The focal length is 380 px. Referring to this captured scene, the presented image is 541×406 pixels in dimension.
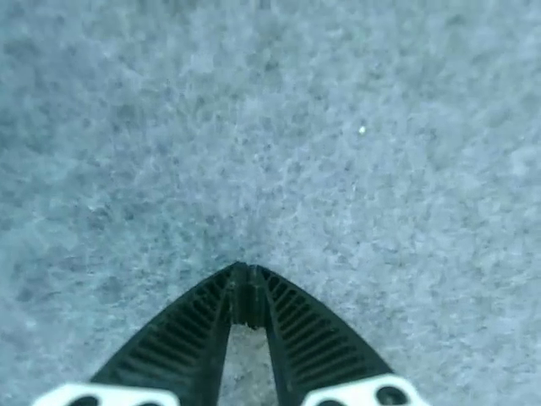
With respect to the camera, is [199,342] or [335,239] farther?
[335,239]

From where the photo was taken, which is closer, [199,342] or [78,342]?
[199,342]

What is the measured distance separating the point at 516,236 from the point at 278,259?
0.243 feet

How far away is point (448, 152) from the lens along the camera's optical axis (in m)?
0.11

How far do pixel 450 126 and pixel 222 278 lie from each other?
0.260 ft

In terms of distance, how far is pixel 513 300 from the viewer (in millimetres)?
124

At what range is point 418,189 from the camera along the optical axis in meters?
0.11

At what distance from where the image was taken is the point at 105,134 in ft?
0.35

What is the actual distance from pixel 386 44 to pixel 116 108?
76 millimetres

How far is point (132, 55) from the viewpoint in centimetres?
10.2

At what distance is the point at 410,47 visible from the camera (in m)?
0.10

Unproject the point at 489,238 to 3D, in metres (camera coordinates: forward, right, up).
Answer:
(0.118, 0.065, -0.011)

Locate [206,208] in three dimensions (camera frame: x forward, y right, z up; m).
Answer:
(0.112, -0.022, -0.001)

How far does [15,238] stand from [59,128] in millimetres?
35

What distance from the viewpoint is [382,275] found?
0.12m

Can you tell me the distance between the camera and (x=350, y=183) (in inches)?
4.42

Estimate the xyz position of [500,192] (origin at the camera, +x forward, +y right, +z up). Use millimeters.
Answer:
(115, 66, 4)

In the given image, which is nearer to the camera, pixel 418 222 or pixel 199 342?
pixel 199 342

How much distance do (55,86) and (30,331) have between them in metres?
0.07

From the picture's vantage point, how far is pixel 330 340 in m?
0.09

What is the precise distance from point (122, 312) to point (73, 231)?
0.03 m
